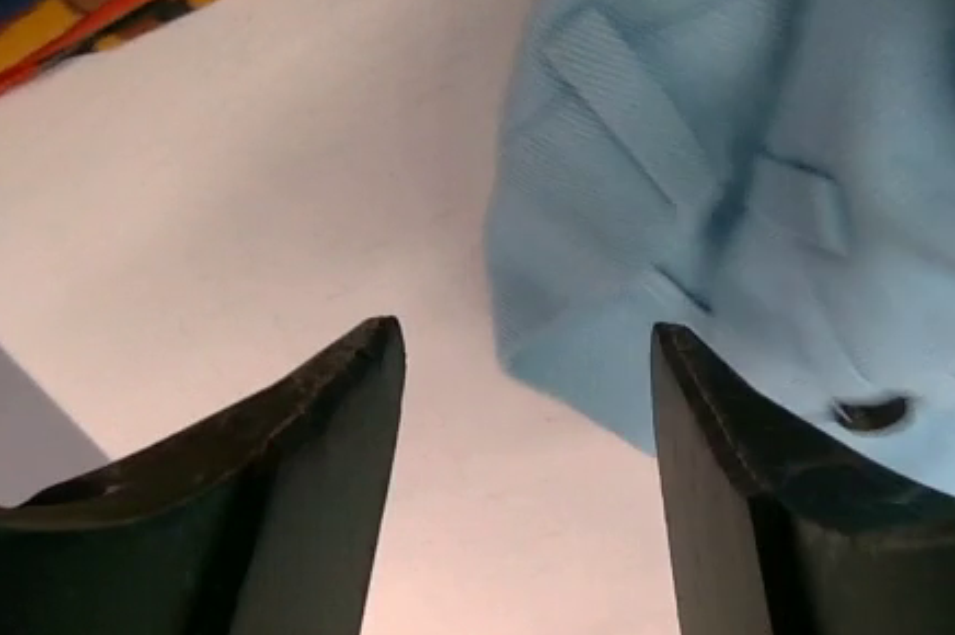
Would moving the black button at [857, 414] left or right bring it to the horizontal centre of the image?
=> left
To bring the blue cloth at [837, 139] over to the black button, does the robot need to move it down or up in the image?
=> down
